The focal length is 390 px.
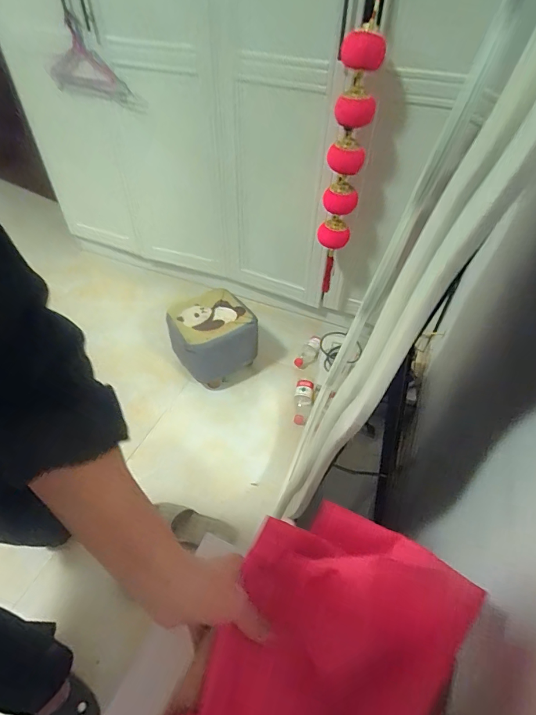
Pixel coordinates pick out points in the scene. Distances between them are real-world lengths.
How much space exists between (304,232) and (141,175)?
2.139 ft

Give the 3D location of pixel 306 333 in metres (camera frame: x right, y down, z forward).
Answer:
(0.170, -0.103, 1.708)

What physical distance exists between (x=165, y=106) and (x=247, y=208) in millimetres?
416

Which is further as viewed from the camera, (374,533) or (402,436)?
(402,436)

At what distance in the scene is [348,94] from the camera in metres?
1.040

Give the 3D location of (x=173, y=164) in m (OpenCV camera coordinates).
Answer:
(-0.341, -0.700, 1.418)

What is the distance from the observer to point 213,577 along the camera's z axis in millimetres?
336

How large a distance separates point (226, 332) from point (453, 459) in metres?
0.778

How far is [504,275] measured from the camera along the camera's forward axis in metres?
1.007

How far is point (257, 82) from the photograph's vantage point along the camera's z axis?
1109 mm

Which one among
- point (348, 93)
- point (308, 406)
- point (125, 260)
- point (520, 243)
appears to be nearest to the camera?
point (520, 243)

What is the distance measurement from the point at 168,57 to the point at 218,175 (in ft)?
1.209

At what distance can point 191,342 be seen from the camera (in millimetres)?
1245

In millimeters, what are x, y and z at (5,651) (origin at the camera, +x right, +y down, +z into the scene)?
(-540, 603, 802)

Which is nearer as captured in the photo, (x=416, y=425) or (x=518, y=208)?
(x=518, y=208)

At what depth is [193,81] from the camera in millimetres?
1201

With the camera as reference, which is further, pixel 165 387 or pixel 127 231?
pixel 127 231

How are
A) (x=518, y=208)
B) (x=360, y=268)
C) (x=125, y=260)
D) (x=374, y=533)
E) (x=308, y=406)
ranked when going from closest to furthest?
1. (x=374, y=533)
2. (x=518, y=208)
3. (x=308, y=406)
4. (x=360, y=268)
5. (x=125, y=260)

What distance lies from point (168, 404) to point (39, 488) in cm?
103.7

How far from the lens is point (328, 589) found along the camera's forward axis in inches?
13.72

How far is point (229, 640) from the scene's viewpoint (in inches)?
13.88

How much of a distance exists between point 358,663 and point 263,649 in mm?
85

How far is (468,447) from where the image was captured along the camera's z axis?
43.88 inches
